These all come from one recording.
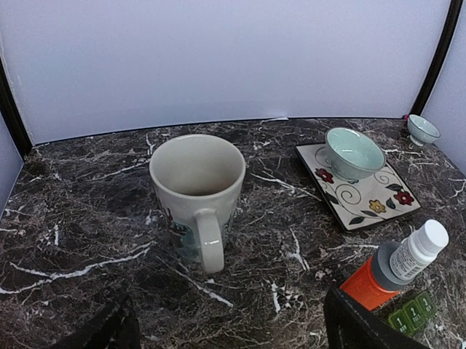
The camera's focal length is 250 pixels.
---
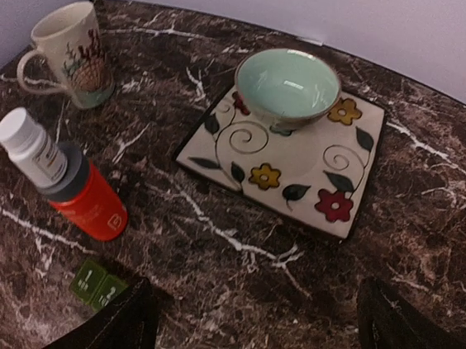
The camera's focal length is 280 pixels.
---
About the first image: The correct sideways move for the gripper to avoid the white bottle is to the left.
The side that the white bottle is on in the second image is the left.
